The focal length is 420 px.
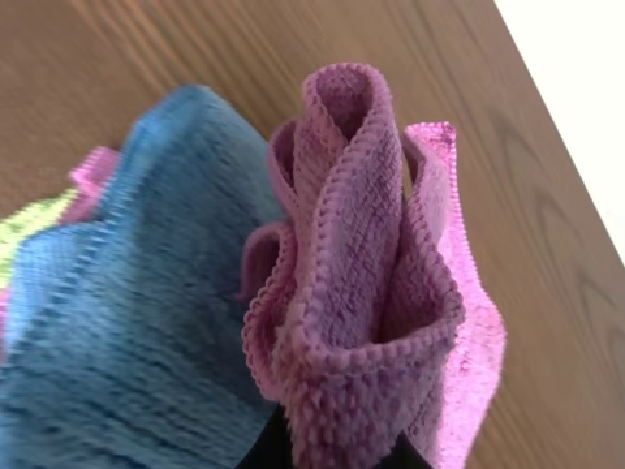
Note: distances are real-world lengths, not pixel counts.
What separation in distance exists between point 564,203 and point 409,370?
455 mm

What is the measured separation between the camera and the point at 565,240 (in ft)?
1.423

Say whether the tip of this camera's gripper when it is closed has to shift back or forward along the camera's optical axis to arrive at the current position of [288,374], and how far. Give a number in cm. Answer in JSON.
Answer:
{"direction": "back", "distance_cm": 3.0}

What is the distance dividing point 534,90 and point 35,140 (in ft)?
1.463

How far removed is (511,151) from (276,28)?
254mm

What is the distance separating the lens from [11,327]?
152 mm

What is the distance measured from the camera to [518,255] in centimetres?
37.7

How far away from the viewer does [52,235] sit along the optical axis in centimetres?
16.3

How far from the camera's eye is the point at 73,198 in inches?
6.88

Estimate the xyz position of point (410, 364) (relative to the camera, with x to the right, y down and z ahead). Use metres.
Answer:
(0.016, 0.021, 0.068)

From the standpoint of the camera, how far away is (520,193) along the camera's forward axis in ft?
1.282

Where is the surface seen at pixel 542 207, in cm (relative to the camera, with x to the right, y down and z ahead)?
(22.8, -2.6, 41.1)

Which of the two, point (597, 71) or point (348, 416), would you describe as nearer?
point (348, 416)

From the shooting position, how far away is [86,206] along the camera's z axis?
0.175m

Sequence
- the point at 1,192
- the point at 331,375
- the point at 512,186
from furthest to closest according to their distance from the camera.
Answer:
the point at 512,186, the point at 1,192, the point at 331,375

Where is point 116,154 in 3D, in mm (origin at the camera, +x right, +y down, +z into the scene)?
(-86, -35, 187)

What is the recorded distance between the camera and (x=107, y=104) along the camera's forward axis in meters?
0.189

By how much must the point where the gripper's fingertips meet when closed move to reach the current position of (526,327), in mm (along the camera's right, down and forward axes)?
(190, 49, 275)

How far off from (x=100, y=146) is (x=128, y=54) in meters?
0.047

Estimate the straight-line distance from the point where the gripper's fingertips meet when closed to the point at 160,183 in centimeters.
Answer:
11.9

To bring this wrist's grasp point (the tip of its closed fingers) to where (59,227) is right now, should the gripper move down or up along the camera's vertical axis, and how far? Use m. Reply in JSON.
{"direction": "up", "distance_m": 0.037}

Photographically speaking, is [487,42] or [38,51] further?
[487,42]

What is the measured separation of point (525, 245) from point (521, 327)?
0.247ft

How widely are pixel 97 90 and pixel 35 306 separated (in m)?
0.095

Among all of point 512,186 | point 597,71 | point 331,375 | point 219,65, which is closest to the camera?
point 331,375

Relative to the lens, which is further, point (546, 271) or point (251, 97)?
point (546, 271)

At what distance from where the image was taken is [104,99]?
189 millimetres
